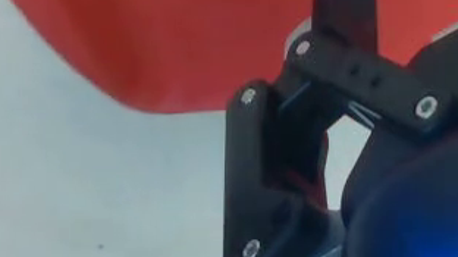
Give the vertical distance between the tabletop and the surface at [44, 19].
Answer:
3.1 cm
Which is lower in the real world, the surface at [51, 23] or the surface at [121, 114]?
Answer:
the surface at [121, 114]
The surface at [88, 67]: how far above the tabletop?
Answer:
2.7 cm
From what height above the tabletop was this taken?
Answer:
33.2 cm
